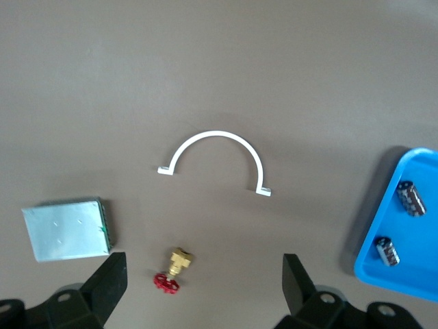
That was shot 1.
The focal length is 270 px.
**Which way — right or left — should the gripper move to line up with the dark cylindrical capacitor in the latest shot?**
Right

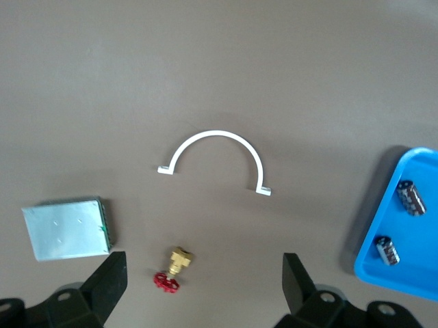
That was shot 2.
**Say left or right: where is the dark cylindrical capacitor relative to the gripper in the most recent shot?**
Right

